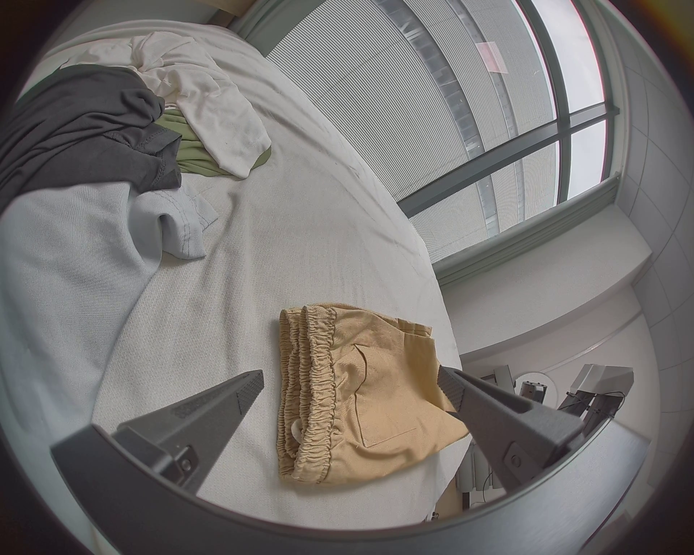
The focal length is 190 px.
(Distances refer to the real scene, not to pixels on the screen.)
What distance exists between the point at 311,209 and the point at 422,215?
131.9cm

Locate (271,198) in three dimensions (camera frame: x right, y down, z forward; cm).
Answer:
(-10.2, -10.9, 23.6)

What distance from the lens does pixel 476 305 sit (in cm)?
169.6

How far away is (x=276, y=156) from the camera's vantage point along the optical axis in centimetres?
27.8

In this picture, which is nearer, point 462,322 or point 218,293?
point 218,293

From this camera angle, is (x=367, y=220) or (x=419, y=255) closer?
(x=367, y=220)

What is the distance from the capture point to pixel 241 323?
0.145 m

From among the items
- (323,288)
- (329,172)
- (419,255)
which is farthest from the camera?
(419,255)

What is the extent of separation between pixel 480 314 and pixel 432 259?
761mm

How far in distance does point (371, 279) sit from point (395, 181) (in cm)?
114.3

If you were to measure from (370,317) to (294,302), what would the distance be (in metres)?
0.101

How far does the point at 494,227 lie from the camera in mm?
1427

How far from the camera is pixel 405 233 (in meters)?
0.918

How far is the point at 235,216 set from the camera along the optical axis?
17.8 cm

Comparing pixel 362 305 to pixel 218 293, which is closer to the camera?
pixel 218 293

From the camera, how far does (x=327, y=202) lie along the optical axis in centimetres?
35.6

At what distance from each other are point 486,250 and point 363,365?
1.885 metres

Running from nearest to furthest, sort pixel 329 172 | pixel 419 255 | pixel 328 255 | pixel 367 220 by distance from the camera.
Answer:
1. pixel 328 255
2. pixel 329 172
3. pixel 367 220
4. pixel 419 255

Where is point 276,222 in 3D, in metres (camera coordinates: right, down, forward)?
(-0.089, -0.071, 0.226)

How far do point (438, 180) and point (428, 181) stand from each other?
0.248 feet

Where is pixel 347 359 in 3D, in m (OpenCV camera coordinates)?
(0.001, 0.083, 0.183)

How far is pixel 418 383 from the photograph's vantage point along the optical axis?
0.308 m

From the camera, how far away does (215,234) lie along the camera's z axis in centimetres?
15.4
